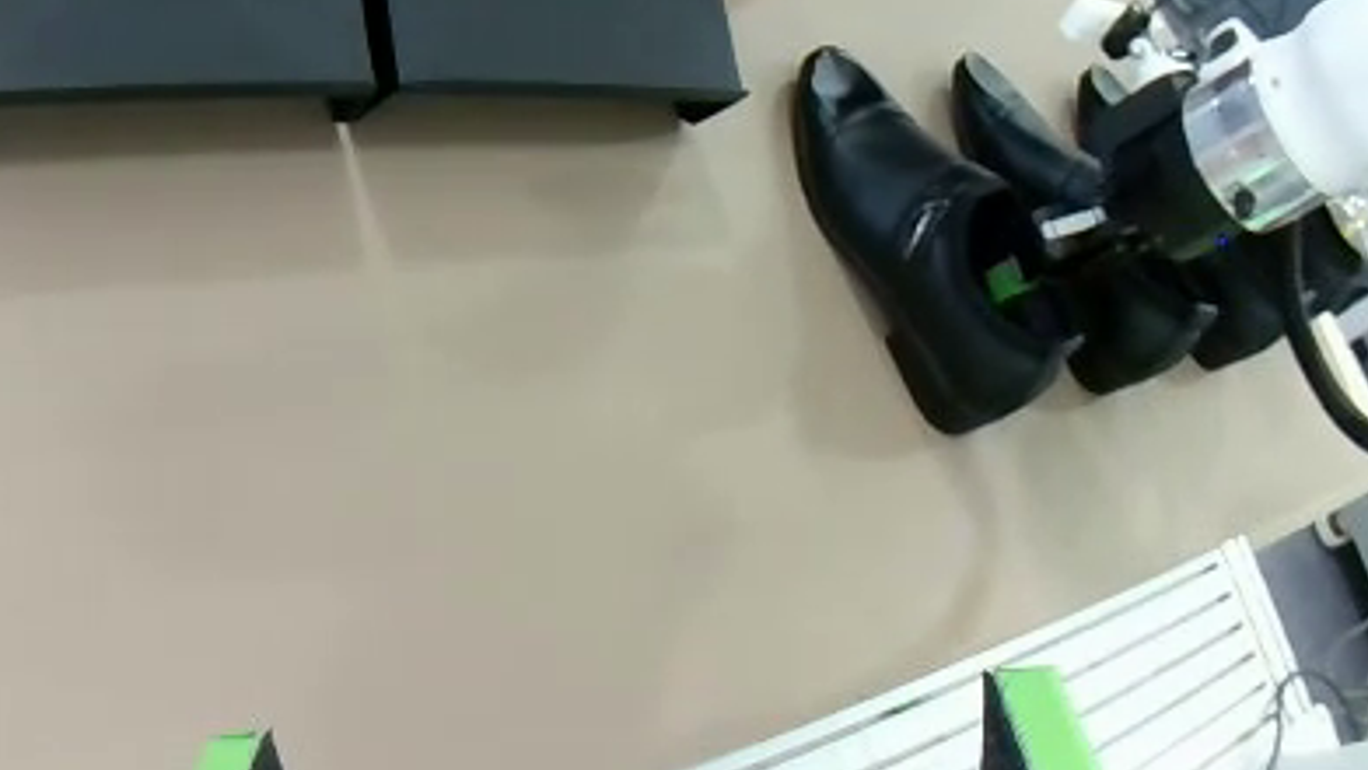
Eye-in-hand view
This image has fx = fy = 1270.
[request] Find the true width of the shoe @ (928, 229).
[reply] 10.5 cm
[request] How far off is the shoe @ (928, 229) from whoever took this picture?
[reply] 72.2 cm
